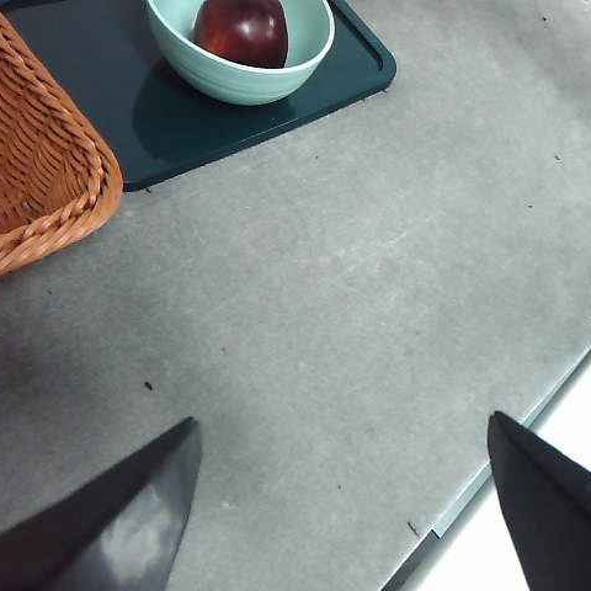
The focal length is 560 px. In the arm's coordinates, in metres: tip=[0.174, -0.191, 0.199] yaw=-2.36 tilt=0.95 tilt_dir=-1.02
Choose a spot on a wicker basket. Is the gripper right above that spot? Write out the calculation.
Wicker basket: at (32, 181)
Spot straight below the gripper: (235, 549)
Offset right in the image ~ -0.126 m
Offset up in the image ~ 0.166 m
Image right, in the arm's axes = (cos(yaw), sin(yaw)) = (cos(-2.36), sin(-2.36)) = (-0.710, -0.704)
Image up, in the arm's axes = (-sin(yaw), cos(yaw)) = (0.704, -0.710)
Move = offset right * image right + offset up * image up = -0.126 * (-0.710, -0.704) + 0.166 * (0.704, -0.710) = (0.206, -0.029) m
Goal = tip + move = (0.174, -0.191) + (0.206, -0.029) = (0.380, -0.220) m
Length of the move = sqrt(0.206**2 + (-0.029)**2) = 0.208 m
Lined up (within 0.02 m)? 0.208 >= 0.02, so no
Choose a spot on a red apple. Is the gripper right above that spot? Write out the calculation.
Red apple: at (245, 31)
Spot straight below the gripper: (235, 549)
Offset right in the image ~ -0.032 m
Offset up in the image ~ 0.281 m
Image right, in the arm's axes = (cos(yaw), sin(yaw)) = (cos(-2.36), sin(-2.36)) = (-0.710, -0.704)
Image up, in the arm's axes = (-sin(yaw), cos(yaw)) = (0.704, -0.710)
Move = offset right * image right + offset up * image up = -0.032 * (-0.710, -0.704) + 0.281 * (0.704, -0.710) = (0.221, -0.177) m
Goal = tip + move = (0.174, -0.191) + (0.221, -0.177) = (0.395, -0.368) m
Length of the move = sqrt(0.221**2 + (-0.177)**2) = 0.283 m
Lined up (within 0.02 m)? 0.283 >= 0.02, so no
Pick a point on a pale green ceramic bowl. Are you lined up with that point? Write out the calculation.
Pale green ceramic bowl: at (234, 83)
Spot straight below the gripper: (235, 549)
Offset right in the image ~ -0.034 m
Offset up in the image ~ 0.255 m
Image right, in the arm's axes = (cos(yaw), sin(yaw)) = (cos(-2.36), sin(-2.36)) = (-0.710, -0.704)
Image up, in the arm's axes = (-sin(yaw), cos(yaw)) = (0.704, -0.710)
Move = offset right * image right + offset up * image up = -0.034 * (-0.710, -0.704) + 0.255 * (0.704, -0.710) = (0.204, -0.157) m
Goal = tip + move = (0.174, -0.191) + (0.204, -0.157) = (0.378, -0.348) m
Length of the move = sqrt(0.204**2 + (-0.157)**2) = 0.257 m
Lined up (within 0.02 m)? 0.257 >= 0.02, so no
